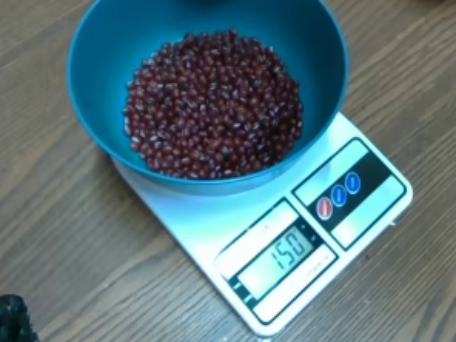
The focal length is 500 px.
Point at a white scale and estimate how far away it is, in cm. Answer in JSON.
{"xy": [271, 238], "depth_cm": 33.8}
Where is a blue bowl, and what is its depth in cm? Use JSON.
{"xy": [162, 5], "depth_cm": 35.1}
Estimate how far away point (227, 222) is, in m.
0.338
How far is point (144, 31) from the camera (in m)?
0.353
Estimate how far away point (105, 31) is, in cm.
32.5
